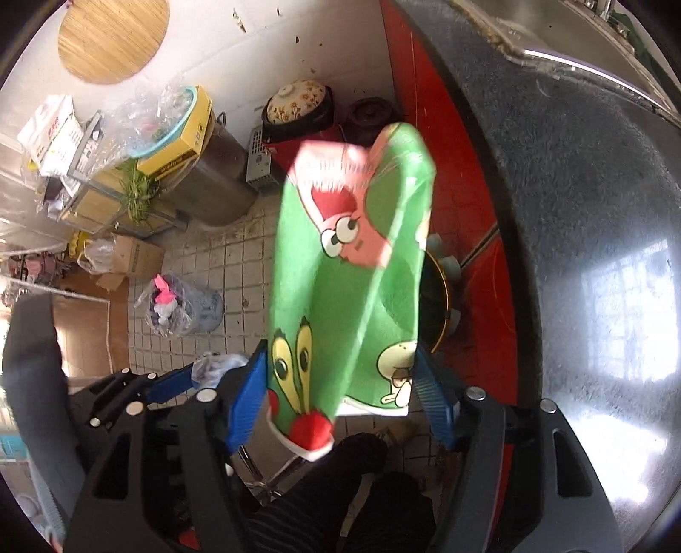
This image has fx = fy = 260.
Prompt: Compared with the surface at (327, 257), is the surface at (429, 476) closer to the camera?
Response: No

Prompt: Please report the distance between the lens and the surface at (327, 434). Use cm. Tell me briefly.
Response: Close to 9.7 cm.

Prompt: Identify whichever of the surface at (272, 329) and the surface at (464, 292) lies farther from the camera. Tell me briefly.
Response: The surface at (464, 292) is more distant.

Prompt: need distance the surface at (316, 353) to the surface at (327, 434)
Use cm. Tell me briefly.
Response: Close to 3.7 cm.

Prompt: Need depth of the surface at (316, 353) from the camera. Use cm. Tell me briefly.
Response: Maybe 10.2 cm.

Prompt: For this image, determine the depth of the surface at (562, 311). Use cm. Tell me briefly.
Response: That's 9.3 cm.

